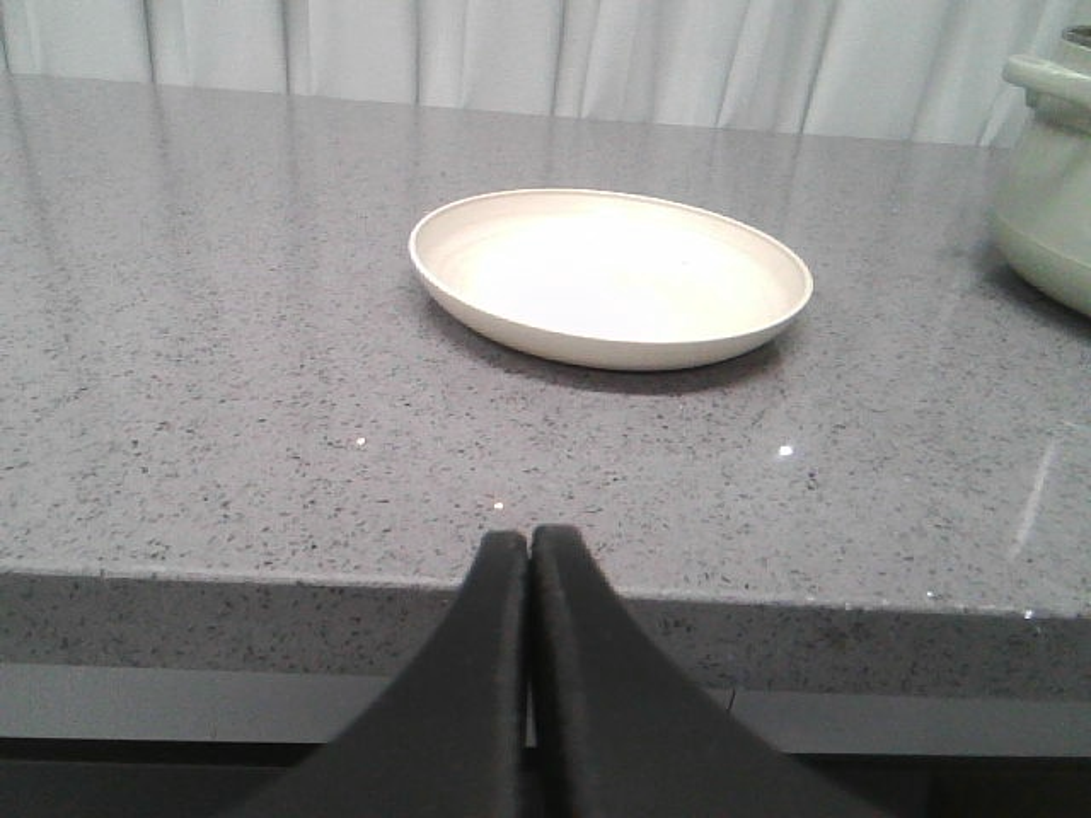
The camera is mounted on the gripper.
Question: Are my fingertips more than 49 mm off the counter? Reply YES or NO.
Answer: YES

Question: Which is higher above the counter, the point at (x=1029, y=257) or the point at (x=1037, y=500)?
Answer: the point at (x=1029, y=257)

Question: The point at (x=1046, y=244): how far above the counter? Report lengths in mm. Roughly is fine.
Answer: 40 mm

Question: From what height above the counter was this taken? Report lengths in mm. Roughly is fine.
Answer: 176 mm

